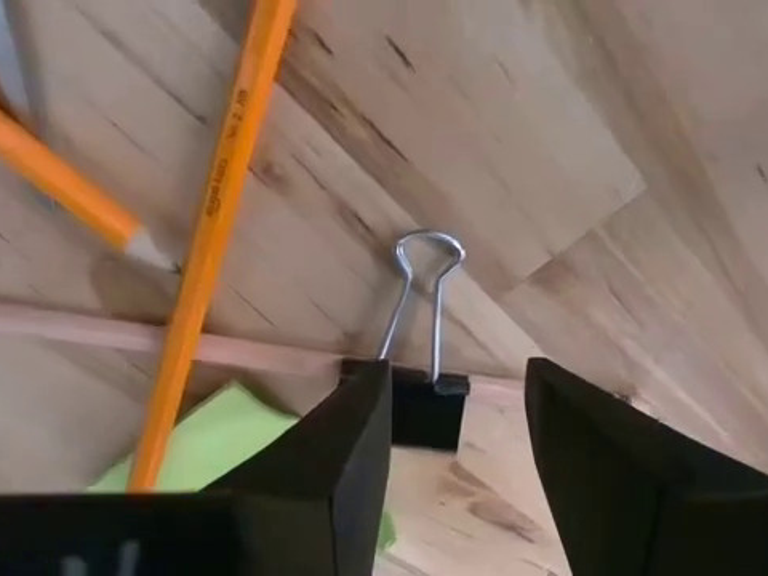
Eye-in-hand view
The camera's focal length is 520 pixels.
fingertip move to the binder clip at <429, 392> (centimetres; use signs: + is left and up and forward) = [0.6, -1.6, 2.1]
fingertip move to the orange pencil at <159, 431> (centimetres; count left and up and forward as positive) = [7.7, -2.7, 1.8]
